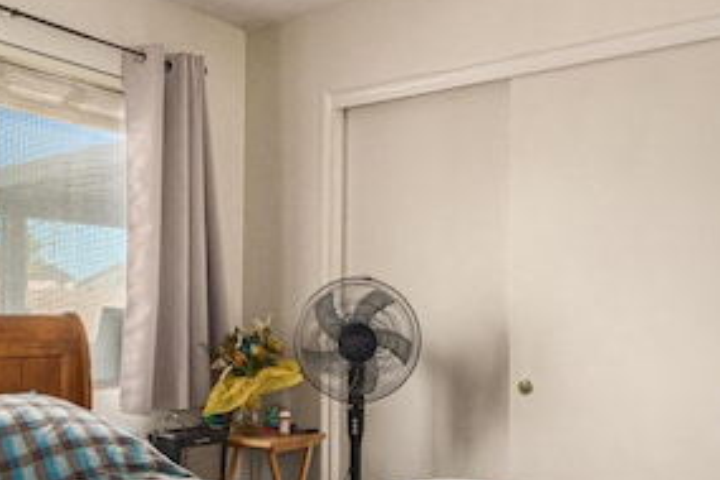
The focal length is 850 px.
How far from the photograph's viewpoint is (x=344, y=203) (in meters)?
3.44

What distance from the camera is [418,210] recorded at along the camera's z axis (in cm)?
325

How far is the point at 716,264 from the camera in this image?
2.55 m

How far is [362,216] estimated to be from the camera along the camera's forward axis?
340 centimetres

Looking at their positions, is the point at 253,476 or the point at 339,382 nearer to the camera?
the point at 339,382

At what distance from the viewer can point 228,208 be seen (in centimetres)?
355

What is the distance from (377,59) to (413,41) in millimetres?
163

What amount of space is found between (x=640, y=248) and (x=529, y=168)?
0.48 metres

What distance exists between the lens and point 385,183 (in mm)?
3346

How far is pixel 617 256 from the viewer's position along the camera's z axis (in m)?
2.74

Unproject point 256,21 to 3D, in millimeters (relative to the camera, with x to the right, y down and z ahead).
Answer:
(-445, -918, 3631)

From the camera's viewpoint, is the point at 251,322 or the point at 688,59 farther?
the point at 251,322

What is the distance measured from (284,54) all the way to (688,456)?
2200 millimetres

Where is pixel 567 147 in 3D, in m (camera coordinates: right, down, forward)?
(0.68, -0.30, 2.87)

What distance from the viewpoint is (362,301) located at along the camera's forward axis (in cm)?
283

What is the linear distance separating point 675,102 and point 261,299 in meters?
1.77

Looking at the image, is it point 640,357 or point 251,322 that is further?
point 251,322

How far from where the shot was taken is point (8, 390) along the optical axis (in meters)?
2.42

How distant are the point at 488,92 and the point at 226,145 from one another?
3.69 feet

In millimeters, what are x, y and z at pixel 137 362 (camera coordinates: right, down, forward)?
(-787, 434, 2917)

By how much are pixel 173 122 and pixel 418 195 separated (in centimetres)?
96
